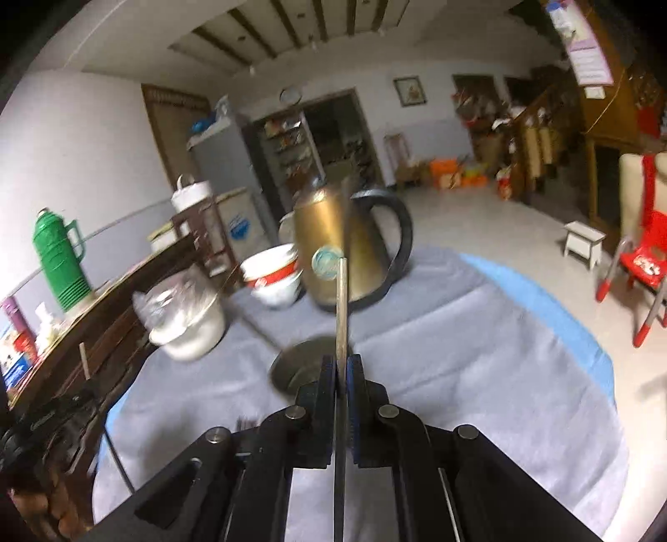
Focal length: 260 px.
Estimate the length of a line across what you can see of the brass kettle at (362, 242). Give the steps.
Real size ≈ 19.7 cm
Edges: (296, 247), (412, 239)
Size in the image = sqrt((412 - 296)^2 + (247 - 239)^2) = 116 px
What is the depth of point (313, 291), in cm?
45.2
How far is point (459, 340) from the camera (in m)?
0.31
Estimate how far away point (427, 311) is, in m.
0.38
